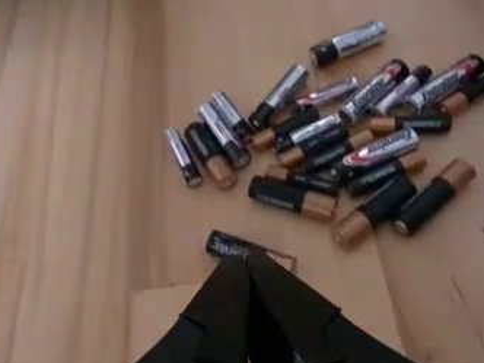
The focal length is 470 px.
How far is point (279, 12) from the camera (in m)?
0.347
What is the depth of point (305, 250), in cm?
25.3
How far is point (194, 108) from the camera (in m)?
0.321
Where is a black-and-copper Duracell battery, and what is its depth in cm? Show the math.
Pixel: (458, 174)
Edge pixels: (397, 231), (470, 163)
Span in the image = √((470 − 397)² + (231 − 163)²) = 100 px
Real span ≈ 5.3 cm
Depth = focal length × real span ÷ span in the image = 470 × 5.3 ÷ 100 = 24.9 cm
